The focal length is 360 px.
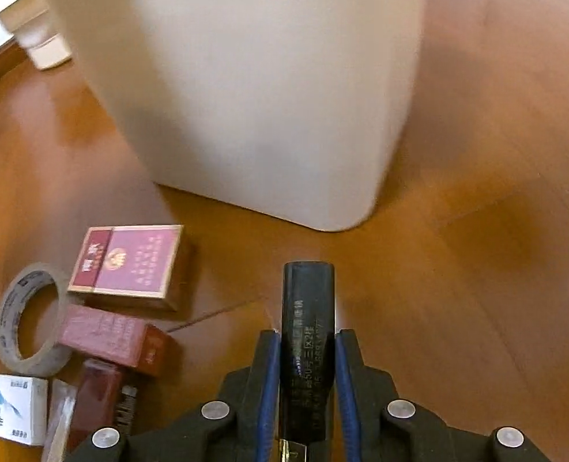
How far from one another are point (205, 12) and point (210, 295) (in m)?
0.19

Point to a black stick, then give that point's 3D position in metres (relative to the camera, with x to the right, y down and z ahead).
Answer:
(306, 318), at (0.007, 0.030, 0.117)

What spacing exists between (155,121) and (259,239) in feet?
0.39

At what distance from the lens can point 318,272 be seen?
0.12m

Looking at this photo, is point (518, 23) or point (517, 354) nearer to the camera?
point (517, 354)

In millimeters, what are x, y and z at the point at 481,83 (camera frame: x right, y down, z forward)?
(230, -180, 349)

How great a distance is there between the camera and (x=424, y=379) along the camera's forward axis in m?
0.20

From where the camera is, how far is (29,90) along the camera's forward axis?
0.55 m

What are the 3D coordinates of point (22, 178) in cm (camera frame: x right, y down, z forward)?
(-36.0, -7.7, 38.5)

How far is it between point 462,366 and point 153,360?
204 mm

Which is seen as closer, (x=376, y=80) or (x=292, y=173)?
(x=376, y=80)

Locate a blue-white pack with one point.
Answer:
(2, 406)

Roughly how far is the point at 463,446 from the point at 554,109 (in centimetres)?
43.1

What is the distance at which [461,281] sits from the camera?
231 mm

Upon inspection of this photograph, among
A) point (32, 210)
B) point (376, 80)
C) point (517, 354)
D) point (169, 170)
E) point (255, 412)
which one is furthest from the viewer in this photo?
point (32, 210)

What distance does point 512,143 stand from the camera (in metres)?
0.29

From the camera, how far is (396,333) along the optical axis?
0.717 feet

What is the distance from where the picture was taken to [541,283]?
217mm

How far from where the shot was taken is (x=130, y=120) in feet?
0.77
